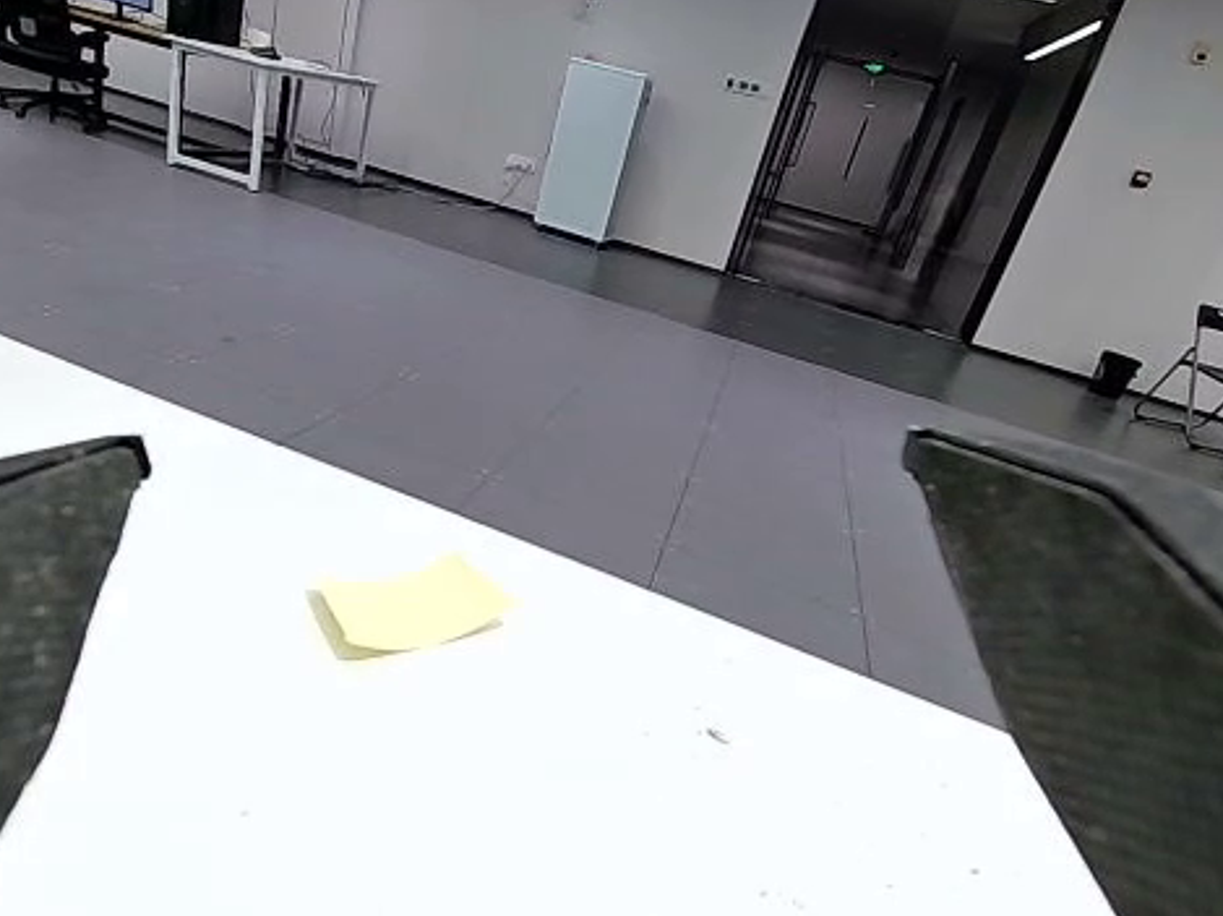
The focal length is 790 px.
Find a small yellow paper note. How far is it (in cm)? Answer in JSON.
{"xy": [444, 601], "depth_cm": 40.4}
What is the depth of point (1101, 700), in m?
0.067
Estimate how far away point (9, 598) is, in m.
0.073
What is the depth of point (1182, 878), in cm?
6.1
